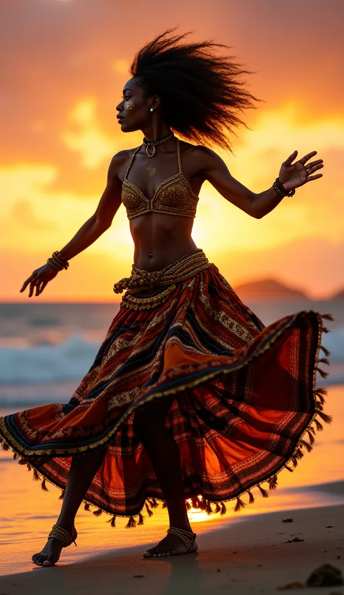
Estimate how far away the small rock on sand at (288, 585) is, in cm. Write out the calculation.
Edges: (276, 588), (304, 584)
True size ≈ 9.8 cm
Size in pixels = sqrt((304 - 276)^2 + (588 - 584)^2) = 28 px
Focal length ≈ 1660 px
Distance = focal length * true size / size in pixels = 1660 * 9.8 / 28 = 581.0 cm
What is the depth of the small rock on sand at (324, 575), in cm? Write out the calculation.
Edges: (306, 580), (343, 578)
True size ≈ 13.3 cm
Size in pixels = sqrt((343 - 306)^2 + (580 - 578)^2) = 37 px
Distance = focal length * true size / size in pixels = 1660 * 13.3 / 37 = 596.7 cm
